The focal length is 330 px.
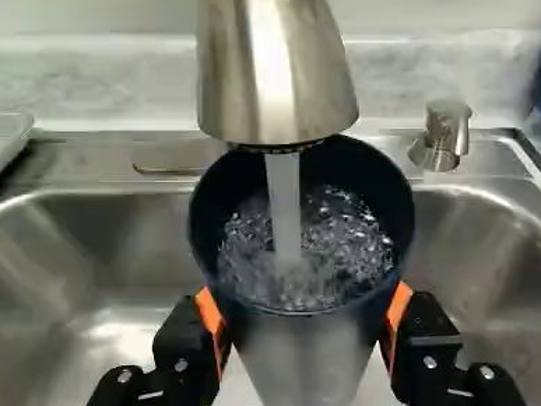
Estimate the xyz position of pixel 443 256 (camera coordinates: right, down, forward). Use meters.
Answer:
(0.191, 0.060, 0.347)

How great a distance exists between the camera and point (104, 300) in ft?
1.443

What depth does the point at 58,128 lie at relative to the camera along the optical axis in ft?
1.432

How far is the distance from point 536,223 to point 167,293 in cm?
41.6

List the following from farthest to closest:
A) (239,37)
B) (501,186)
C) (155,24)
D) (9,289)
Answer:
1. (155,24)
2. (9,289)
3. (501,186)
4. (239,37)

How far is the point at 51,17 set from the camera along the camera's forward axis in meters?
0.391

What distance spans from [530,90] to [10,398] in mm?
660

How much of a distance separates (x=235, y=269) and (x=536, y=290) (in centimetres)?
28.5

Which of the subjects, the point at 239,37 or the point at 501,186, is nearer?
the point at 239,37

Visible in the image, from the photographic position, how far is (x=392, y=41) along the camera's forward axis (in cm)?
35.5

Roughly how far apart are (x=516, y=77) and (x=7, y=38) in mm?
575

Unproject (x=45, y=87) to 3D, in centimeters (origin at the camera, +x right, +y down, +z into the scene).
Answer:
(-25.9, -13.3, 41.7)

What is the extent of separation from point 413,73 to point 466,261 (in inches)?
8.55

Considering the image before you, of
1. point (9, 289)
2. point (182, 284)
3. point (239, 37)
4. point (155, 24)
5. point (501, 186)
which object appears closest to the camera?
point (239, 37)

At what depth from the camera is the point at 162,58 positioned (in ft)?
1.273

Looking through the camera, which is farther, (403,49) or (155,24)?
(155,24)

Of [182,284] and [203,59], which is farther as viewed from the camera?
[182,284]

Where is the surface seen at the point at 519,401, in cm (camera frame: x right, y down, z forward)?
(8.1, 6.5, 9.7)

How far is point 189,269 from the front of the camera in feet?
1.347

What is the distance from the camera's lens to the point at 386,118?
40.2 cm

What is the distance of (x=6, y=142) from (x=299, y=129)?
408 millimetres

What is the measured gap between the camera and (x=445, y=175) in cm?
32.8

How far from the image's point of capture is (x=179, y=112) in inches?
16.71
